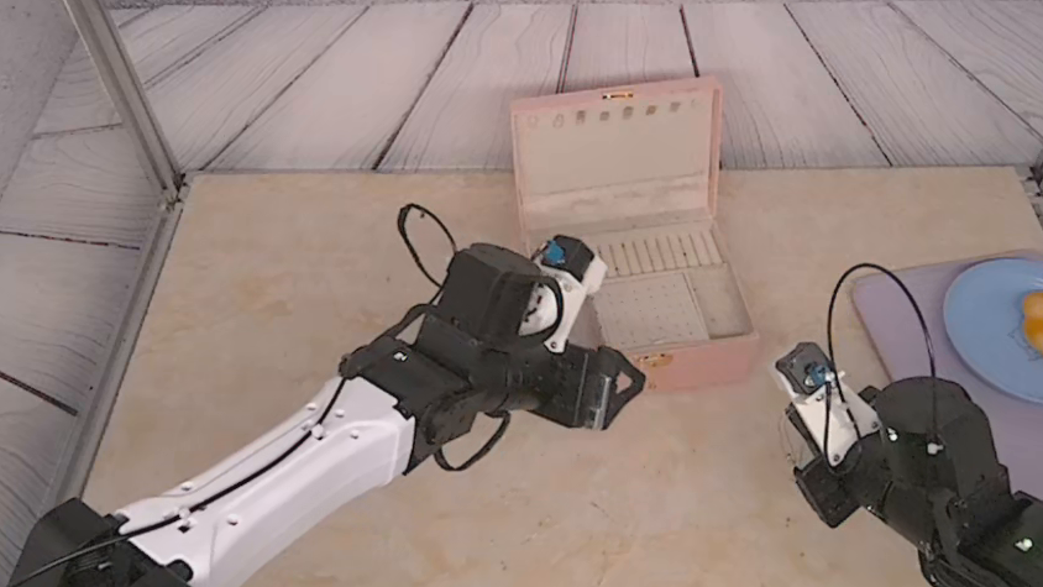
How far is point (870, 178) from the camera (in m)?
1.239
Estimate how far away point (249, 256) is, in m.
1.150
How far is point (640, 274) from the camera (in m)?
1.045
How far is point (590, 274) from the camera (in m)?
0.766
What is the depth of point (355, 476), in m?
0.567
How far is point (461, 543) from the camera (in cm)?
91.5
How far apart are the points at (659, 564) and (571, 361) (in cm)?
28.4
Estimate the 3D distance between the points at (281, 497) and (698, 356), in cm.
56.3
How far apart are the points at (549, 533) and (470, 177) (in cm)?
51.0
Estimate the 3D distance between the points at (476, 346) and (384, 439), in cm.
10.6
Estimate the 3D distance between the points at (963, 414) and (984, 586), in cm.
10.4
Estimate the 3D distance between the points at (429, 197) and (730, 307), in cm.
43.0
